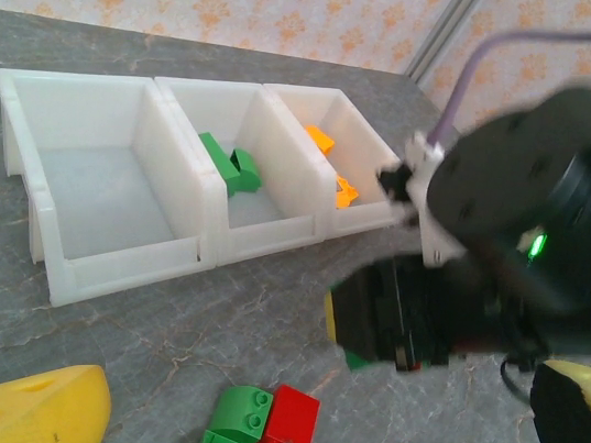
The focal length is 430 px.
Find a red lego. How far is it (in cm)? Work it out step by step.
Location: (286, 441)
Opposite edges: (268, 420), (312, 437)
Apparent size = sqrt((312 - 268)**2 + (437 - 420)**2) = 47 px
True size ~ 3.3 cm
Depth = focal length * true size / apparent size = 430 * 3.3 / 47 = 30.2 cm
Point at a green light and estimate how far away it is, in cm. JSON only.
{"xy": [540, 240], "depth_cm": 13.9}
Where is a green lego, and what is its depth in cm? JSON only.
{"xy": [240, 417], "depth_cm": 28.5}
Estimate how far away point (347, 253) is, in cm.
47.6
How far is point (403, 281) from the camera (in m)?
0.237
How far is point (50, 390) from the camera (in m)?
0.079
